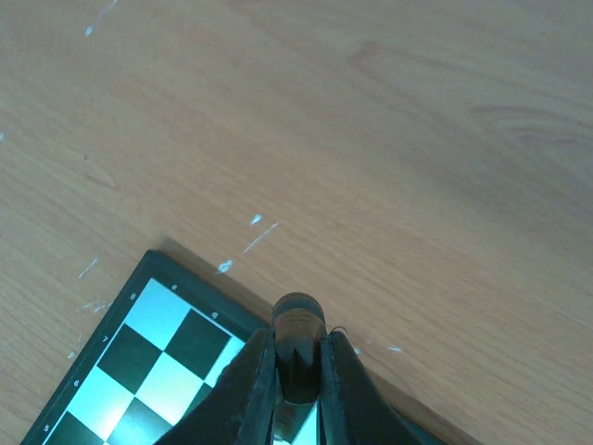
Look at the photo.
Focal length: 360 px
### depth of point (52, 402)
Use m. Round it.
0.22

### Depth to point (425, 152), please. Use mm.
242

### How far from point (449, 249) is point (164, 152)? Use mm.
207

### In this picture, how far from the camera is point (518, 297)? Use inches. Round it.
9

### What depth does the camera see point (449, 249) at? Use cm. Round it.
23

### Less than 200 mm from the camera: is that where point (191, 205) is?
no

